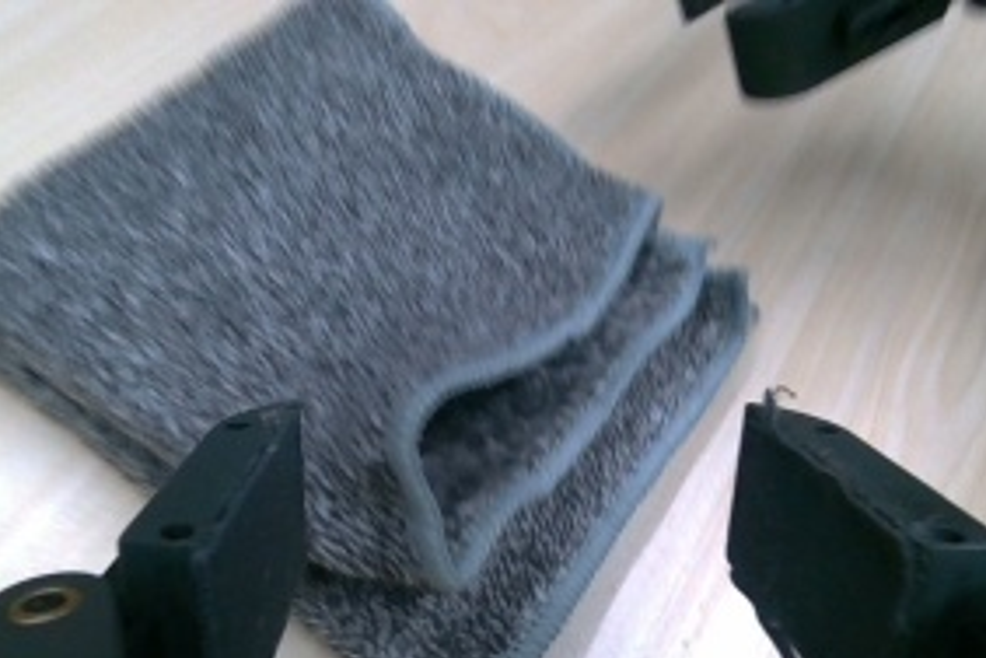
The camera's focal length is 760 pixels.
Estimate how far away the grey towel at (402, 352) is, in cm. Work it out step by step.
Actual size ≈ 14.6 cm
Edges: (122, 127), (616, 523)
Size in the image = √((616 - 122)² + (523 - 127)²) = 633 px
Distance from the camera = focal length · actual size / size in the image = 760 · 14.6 / 633 = 17.5 cm
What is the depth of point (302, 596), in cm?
14.8
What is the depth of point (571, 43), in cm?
27.0
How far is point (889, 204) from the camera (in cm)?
25.4
